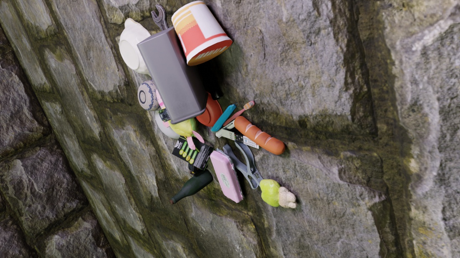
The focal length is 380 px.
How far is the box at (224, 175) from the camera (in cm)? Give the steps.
Endpoints: (217, 148), (236, 202)
Physical size ≈ 18.1 cm
Size in the image = sqrt((236 - 217)^2 + (202 - 148)^2) = 57 px
Depth = focal length * physical size / size in the image = 380 * 18.1 / 57 = 120.7 cm
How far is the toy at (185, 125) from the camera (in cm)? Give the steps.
Endpoints: (157, 100), (204, 141)
Physical size ≈ 20.2 cm
Size in the image = sqrt((204 - 157)^2 + (141 - 100)^2) = 62 px
Depth = focal length * physical size / size in the image = 380 * 20.2 / 62 = 123.8 cm
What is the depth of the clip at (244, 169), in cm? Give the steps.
Endpoints: (226, 143), (258, 186)
Physical size ≈ 15.6 cm
Size in the image = sqrt((258 - 226)^2 + (186 - 143)^2) = 54 px
Depth = focal length * physical size / size in the image = 380 * 15.6 / 54 = 109.8 cm
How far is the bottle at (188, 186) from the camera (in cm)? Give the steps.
Endpoints: (170, 202), (210, 172)
Physical size ≈ 17.3 cm
Size in the image = sqrt((210 - 170)^2 + (202 - 172)^2) = 50 px
Depth = focal length * physical size / size in the image = 380 * 17.3 / 50 = 131.5 cm
